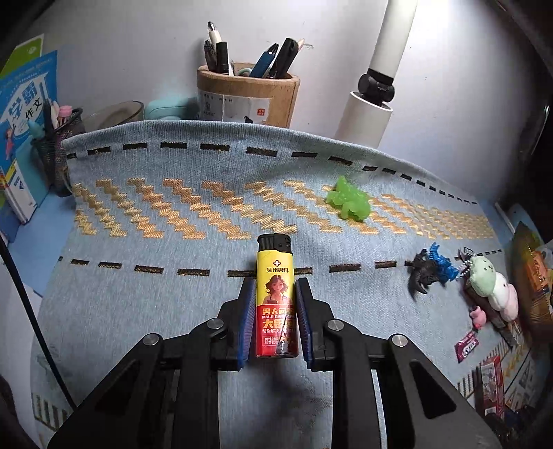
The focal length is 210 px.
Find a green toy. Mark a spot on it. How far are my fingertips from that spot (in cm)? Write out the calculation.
Where the fingertips would meet: pixel (273, 285), depth ≈ 13.1 cm
Green toy: pixel (349, 199), depth ≈ 18.0 cm
Ahead = object depth - fingertip depth = 18.0 - 13.1 = 4.9 cm
Right of the fingertips ≈ 6.8 cm
Down from the fingertips ≈ -6.3 cm
Total distance = √(ahead² + right² + down²) = √(4.9² + 6.8² + (-6.3)²) = 10.5 cm
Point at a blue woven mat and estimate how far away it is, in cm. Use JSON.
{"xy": [138, 311], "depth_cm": 12.6}
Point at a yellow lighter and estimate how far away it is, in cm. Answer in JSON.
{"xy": [275, 294], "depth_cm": 11.0}
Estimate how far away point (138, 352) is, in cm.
5.6
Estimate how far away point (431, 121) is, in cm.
22.4
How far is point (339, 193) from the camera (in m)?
0.187
